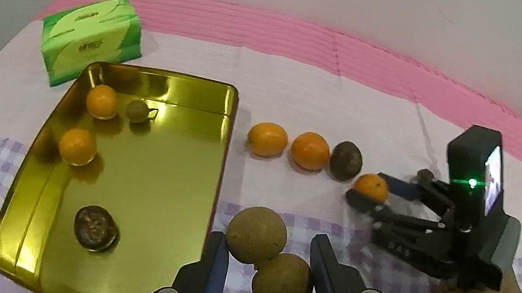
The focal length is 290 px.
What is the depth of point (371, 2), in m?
0.45
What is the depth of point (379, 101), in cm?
41.6
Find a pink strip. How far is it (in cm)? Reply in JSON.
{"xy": [385, 70], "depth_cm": 47.1}
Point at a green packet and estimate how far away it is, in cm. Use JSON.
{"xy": [81, 36], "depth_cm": 26.9}
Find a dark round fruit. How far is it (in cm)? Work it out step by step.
Location: (346, 159)
Edge pixels: (345, 141), (345, 180)
Size in pixels = 180 − 141 = 39 px
Actual size ≈ 4.2 cm
Distance from the camera = focal length × actual size ÷ size in pixels = 290 × 4.2 ÷ 39 = 31.2 cm
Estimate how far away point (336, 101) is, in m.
0.39
